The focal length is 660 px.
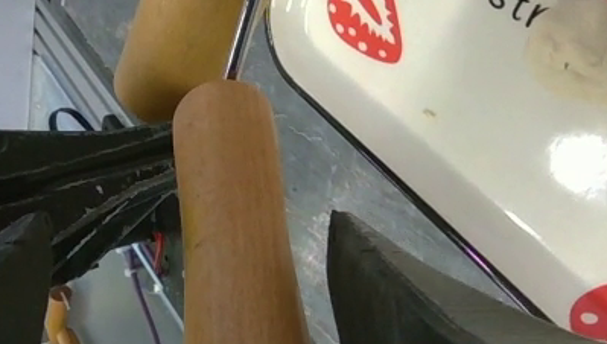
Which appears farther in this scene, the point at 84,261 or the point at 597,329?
the point at 597,329

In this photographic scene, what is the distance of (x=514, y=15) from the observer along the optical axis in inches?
11.57

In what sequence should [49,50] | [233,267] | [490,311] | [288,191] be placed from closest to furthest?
[490,311] < [233,267] < [288,191] < [49,50]

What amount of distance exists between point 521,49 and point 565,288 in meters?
0.104

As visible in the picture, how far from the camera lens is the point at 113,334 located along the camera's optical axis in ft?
2.429

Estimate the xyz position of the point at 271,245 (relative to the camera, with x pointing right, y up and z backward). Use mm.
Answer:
(-8, -16, -148)

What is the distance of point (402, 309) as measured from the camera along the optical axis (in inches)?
3.87

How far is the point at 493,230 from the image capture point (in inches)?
12.78

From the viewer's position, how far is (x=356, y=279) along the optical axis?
0.124 m

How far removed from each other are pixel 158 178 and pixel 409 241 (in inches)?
7.74

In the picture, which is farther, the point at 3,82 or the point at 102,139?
the point at 3,82

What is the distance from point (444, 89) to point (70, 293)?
654 millimetres

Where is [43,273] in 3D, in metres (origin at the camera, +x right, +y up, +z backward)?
(-0.054, -0.021, -0.132)

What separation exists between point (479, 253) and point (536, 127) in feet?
0.211

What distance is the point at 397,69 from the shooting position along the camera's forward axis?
0.347 meters

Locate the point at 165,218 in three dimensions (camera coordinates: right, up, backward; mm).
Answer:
(-124, -41, -573)

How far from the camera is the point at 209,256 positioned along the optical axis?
0.145m

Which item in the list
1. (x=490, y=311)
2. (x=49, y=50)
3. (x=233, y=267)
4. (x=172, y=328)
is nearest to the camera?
(x=490, y=311)

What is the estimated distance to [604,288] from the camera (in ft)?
0.959

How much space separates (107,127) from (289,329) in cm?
53.0

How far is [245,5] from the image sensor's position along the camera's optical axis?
0.194 m

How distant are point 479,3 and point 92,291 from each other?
608mm

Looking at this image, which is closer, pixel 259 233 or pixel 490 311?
pixel 490 311
